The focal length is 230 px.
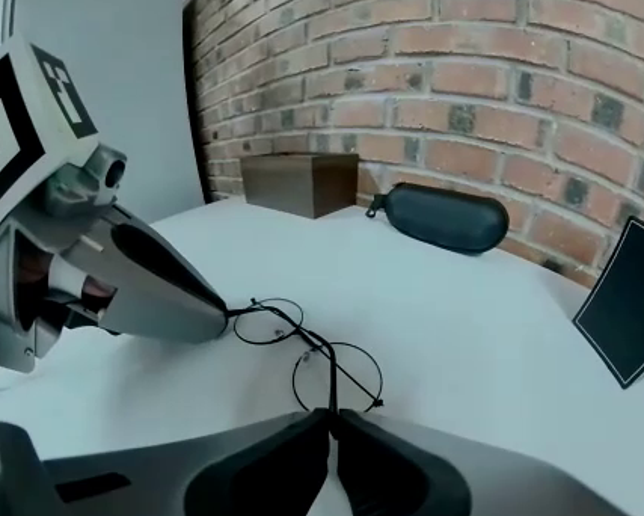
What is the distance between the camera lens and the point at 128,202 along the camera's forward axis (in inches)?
22.69

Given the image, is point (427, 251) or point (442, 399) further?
point (427, 251)

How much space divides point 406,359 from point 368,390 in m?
0.036

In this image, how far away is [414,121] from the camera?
1.064 feet

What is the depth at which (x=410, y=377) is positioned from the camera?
12.4 cm

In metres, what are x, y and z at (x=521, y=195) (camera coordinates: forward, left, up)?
(0.256, -0.274, 0.099)

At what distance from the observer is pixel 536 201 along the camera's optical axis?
0.798 feet

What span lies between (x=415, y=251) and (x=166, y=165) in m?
0.756

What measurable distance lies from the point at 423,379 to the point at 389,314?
0.205ft

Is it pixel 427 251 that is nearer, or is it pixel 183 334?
pixel 183 334

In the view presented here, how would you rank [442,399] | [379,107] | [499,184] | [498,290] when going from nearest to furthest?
[442,399] < [498,290] < [499,184] < [379,107]

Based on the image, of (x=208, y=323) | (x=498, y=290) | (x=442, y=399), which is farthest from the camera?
(x=498, y=290)

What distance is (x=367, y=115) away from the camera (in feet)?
1.220

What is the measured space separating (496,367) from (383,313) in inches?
3.76

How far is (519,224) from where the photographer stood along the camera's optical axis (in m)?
0.269

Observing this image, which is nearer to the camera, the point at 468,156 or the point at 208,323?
the point at 208,323

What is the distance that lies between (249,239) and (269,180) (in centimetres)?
14.5

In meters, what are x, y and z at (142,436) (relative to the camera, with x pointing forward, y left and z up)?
(0.090, 0.110, -0.100)

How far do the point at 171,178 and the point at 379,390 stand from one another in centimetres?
81.7

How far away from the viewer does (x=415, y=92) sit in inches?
11.99

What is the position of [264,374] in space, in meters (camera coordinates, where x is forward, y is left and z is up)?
(0.131, 0.038, -0.074)

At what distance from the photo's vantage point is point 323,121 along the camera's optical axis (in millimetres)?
433

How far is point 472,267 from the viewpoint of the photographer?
239 mm
